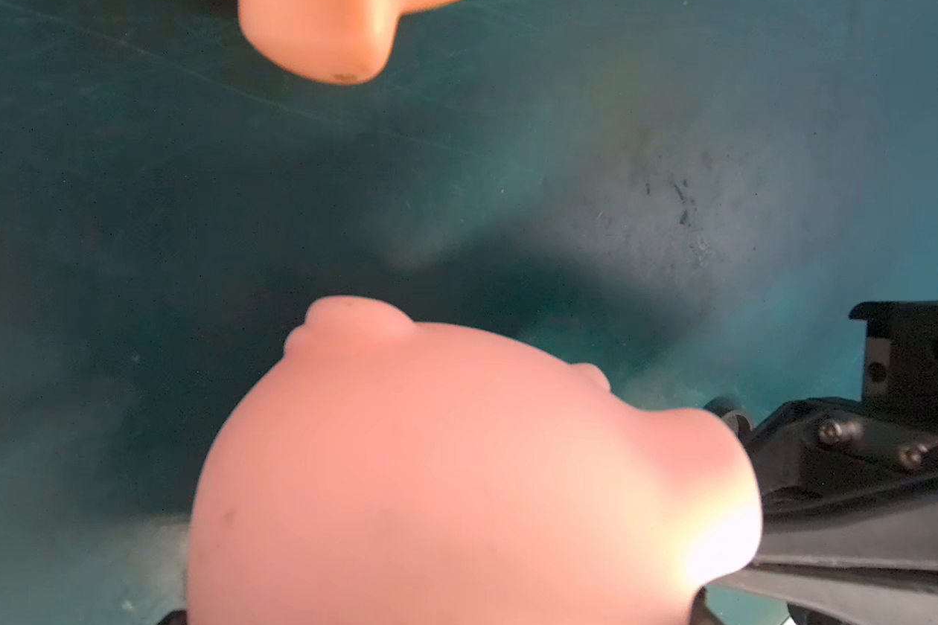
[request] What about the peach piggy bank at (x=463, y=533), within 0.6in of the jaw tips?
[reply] no
